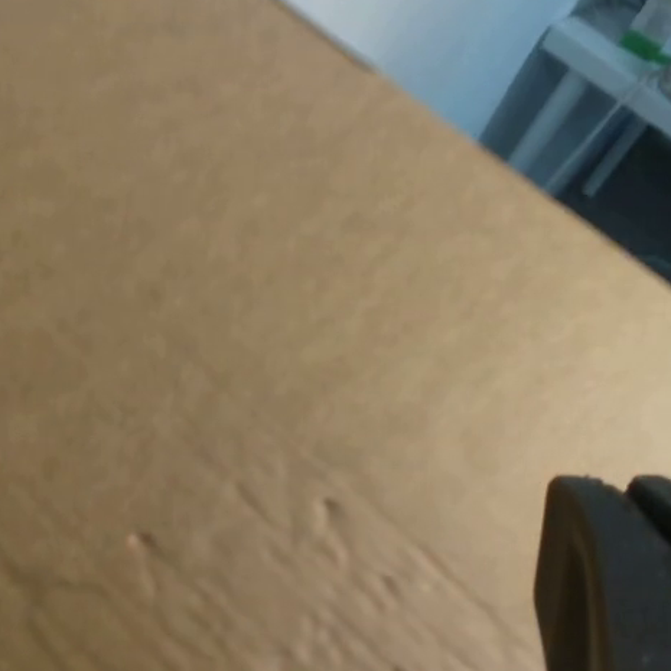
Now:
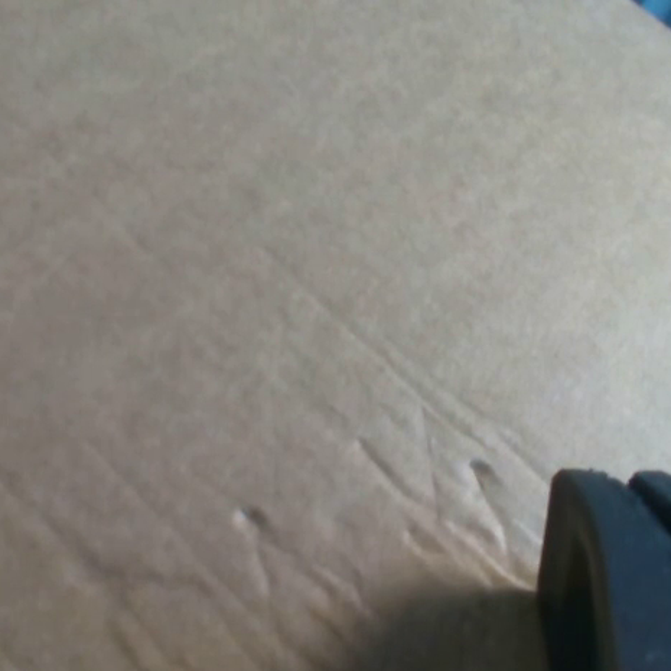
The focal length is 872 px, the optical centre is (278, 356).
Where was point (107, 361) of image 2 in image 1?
[31, 419]
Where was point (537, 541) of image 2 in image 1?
[371, 562]
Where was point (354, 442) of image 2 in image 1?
[228, 483]
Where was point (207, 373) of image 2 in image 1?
[111, 429]
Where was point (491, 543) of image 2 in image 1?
[335, 562]
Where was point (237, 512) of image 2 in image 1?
[132, 536]
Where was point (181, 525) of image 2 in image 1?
[86, 545]
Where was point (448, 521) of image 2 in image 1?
[301, 545]
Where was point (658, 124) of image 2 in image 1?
[488, 243]
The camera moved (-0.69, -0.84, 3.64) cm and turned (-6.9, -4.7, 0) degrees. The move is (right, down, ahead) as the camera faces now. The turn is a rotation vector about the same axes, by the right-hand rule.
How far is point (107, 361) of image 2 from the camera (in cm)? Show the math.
In image 1: (31, 419)
Lens distortion: small
Without the rotation = (31, 419) rotated by (6.9, 4.7, 0) degrees = (107, 314)
Disparity in y = 314 - 361 = -47 px
Pixels from centre = 314 - 356 = -42 px
Depth = (focal length * move down - pixels from centre * move ahead) / disparity = (872 * (-0.84) - (-42) * 3.64) / (-47) = (-732.48 - (-152.88)) / (-47) = -579.6 / (-47) = 12.3 cm
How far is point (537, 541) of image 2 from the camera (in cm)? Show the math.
In image 1: (371, 562)
Lens distortion: small
Without the rotation = (371, 562) rotated by (6.9, 4.7, 0) degrees = (442, 455)
Disparity in x = 442 - 537 = -95 px
Pixels from centre = 442 - 278 = 164 px
Depth = (focal length * move right - pixels from centre * move ahead) / disparity = (872 * (-0.69) - 164 * 3.64) / (-95) = (-601.68 - 596.96) / (-95) = -1198.64 / (-95) = 12.6 cm
